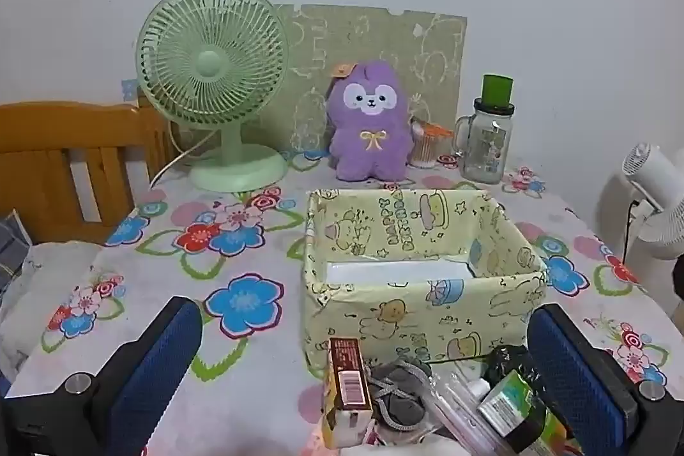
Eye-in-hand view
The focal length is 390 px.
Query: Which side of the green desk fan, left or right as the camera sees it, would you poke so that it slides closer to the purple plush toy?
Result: left
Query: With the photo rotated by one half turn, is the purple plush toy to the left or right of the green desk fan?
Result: left
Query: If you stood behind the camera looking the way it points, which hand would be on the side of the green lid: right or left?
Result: right
